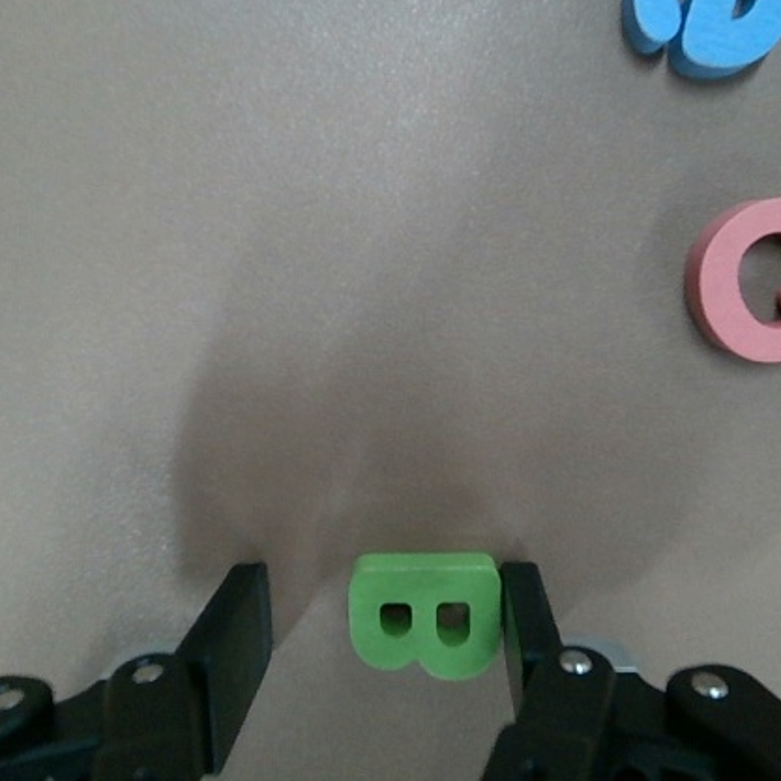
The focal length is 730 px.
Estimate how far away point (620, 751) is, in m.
0.102
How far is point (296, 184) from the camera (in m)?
0.145
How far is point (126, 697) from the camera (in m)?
0.107
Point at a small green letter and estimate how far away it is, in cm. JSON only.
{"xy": [422, 607], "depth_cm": 14.6}
